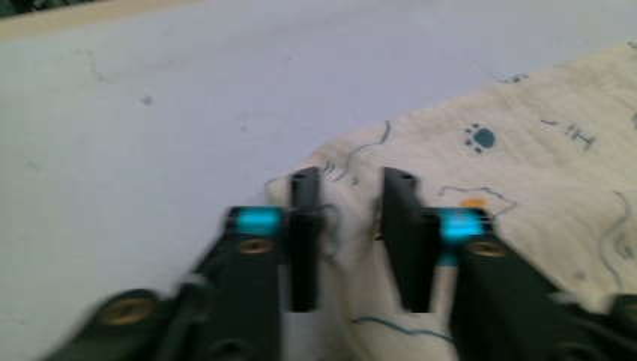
**Question:** Estimate the camera's range to the cloth at [526, 173]. [centimeters]
**Answer:** about 15.9 centimeters

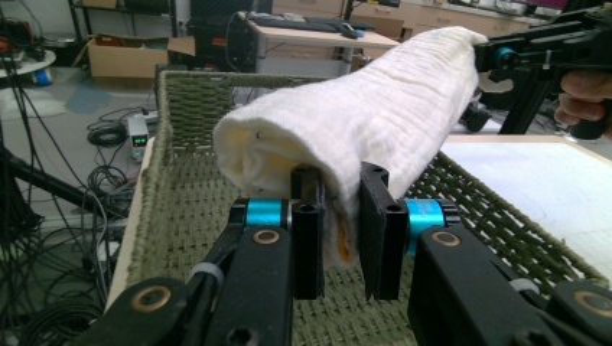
**Question:** Estimate the camera's range to the cloth at [344, 216]. [centimeters]
**Answer:** about 9.6 centimeters

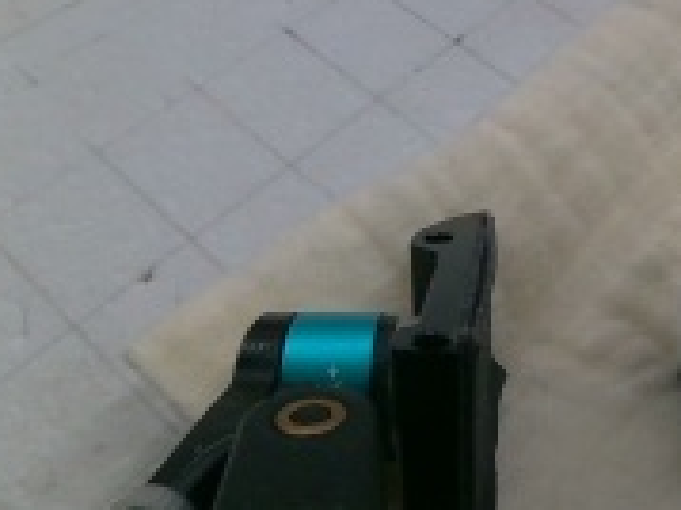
**Question:** Estimate the camera's range to the surface at [287, 62]. [centimeters]
**Answer:** about 15.1 centimeters

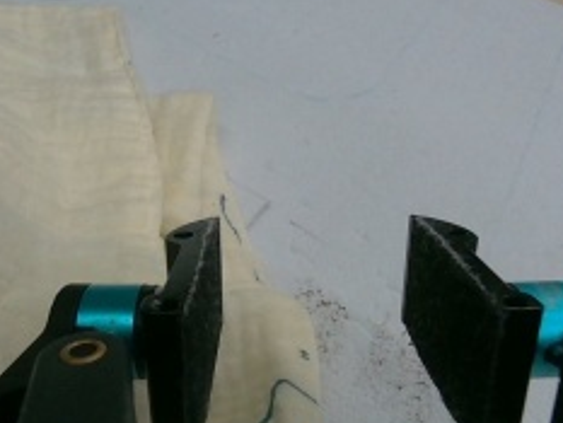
**Question:** Estimate the camera's range to the surface at [267, 371]. [centimeters]
**Answer:** about 11.3 centimeters

